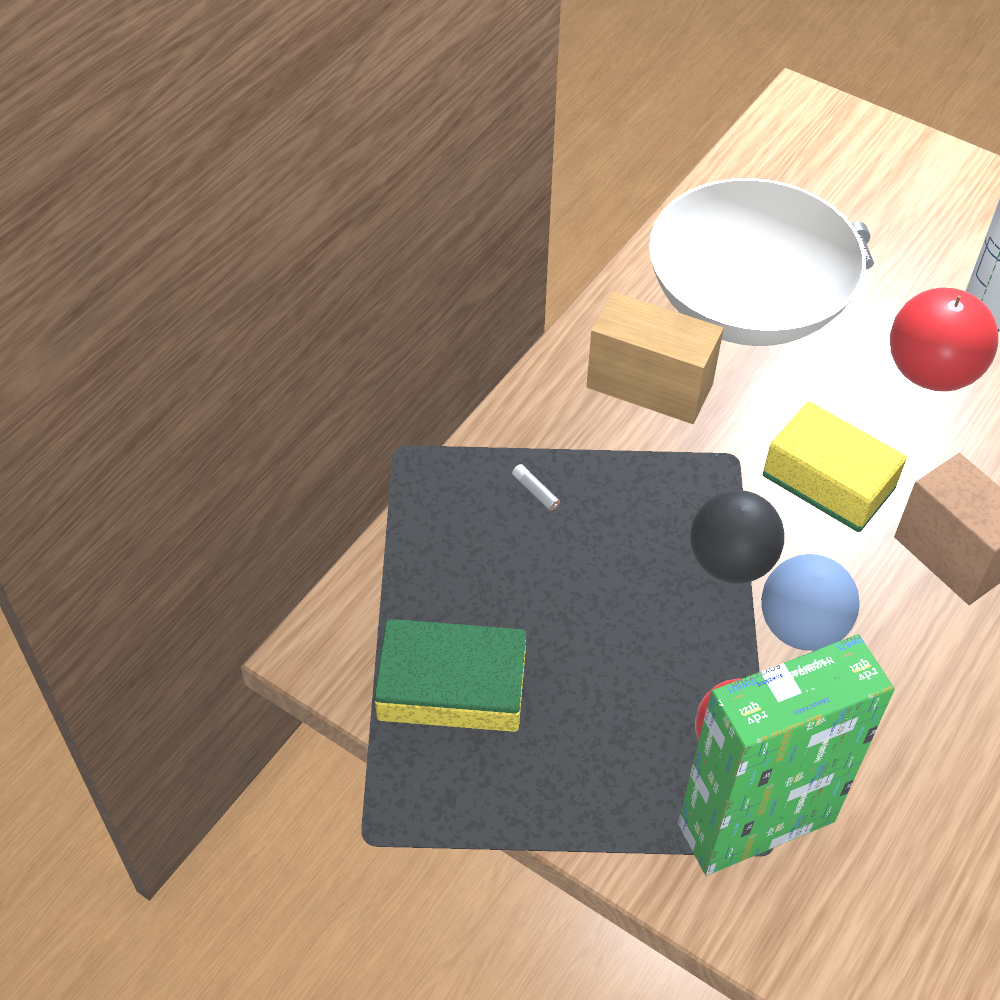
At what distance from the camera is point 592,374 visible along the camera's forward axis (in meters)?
1.182

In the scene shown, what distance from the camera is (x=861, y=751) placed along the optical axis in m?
0.890

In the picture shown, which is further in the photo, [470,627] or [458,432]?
[458,432]

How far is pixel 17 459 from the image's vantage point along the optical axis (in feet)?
3.784

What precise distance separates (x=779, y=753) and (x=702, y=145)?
188.7 centimetres

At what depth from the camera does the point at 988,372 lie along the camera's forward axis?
47.67 inches

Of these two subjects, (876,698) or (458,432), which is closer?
(876,698)

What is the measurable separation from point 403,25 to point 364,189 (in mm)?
156

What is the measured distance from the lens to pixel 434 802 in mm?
981

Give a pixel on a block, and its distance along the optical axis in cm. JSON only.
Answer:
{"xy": [653, 357], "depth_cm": 113.6}

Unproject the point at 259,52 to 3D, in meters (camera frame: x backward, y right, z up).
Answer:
(-1.171, -0.188, 0.349)

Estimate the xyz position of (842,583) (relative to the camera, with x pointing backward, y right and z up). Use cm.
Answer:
(-101.3, 23.1, -5.6)

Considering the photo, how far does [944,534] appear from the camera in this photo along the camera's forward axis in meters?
1.059

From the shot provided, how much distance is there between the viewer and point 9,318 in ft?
3.509

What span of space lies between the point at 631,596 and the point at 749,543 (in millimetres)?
97

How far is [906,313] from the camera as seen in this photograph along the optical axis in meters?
1.165

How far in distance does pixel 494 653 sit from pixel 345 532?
747mm

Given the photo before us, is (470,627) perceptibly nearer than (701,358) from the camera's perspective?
Yes
